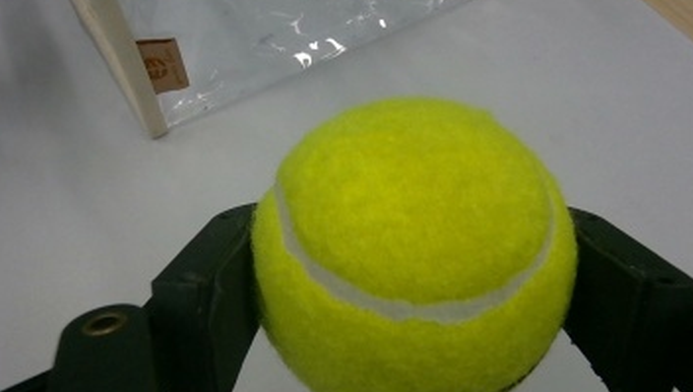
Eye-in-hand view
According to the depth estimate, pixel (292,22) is 29.2 cm from the camera.
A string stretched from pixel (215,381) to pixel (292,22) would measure 26.7 cm.
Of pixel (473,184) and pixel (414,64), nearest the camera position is pixel (473,184).
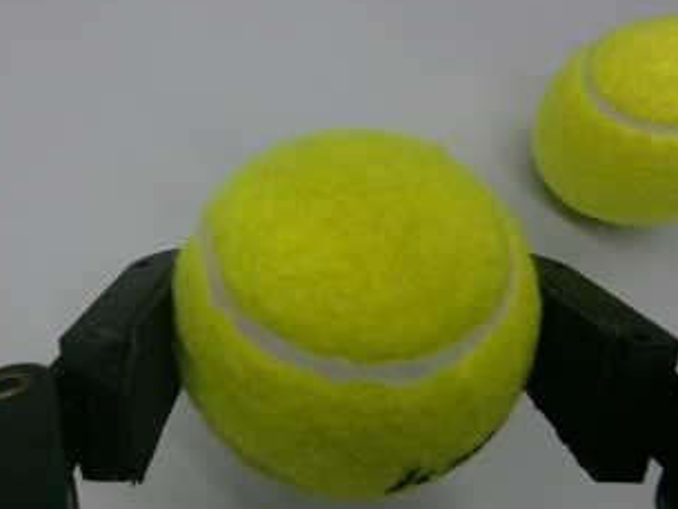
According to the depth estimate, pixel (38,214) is 16.6 cm from the camera.
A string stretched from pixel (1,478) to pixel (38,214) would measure 14.6 cm.
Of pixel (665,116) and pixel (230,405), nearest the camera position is pixel (230,405).
